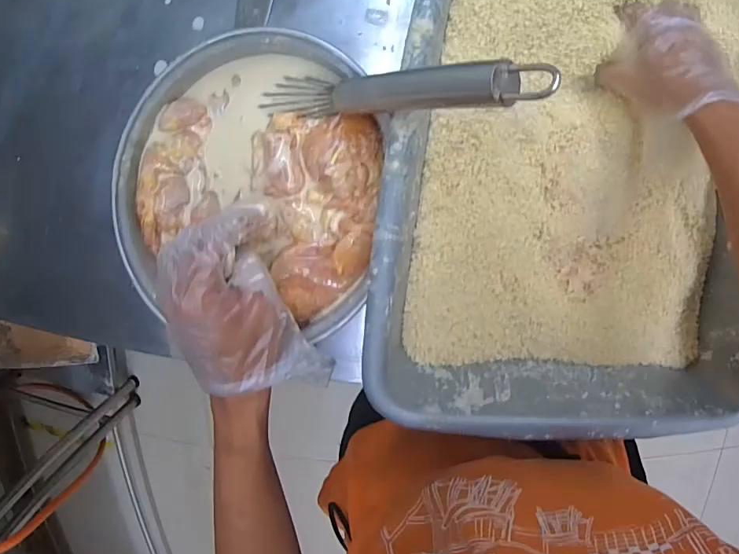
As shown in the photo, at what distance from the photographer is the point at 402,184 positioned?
11.93 inches

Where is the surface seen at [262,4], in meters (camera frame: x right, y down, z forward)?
(-0.130, -0.266, 0.428)

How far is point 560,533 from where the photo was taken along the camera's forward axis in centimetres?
24.3

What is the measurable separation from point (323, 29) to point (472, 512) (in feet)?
1.426

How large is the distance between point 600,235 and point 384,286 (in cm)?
22.0

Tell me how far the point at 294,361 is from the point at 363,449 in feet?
0.796

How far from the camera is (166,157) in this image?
35.3 centimetres

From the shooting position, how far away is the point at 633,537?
0.222 metres

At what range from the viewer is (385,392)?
0.329 meters

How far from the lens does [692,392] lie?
338 mm

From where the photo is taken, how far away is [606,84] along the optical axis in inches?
14.39

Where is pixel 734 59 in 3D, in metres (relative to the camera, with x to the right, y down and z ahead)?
(0.324, -0.215, 0.321)

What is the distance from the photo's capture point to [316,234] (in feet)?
1.154

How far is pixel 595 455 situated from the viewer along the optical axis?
412 mm

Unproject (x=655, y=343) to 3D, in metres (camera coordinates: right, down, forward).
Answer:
(0.270, 0.067, 0.399)
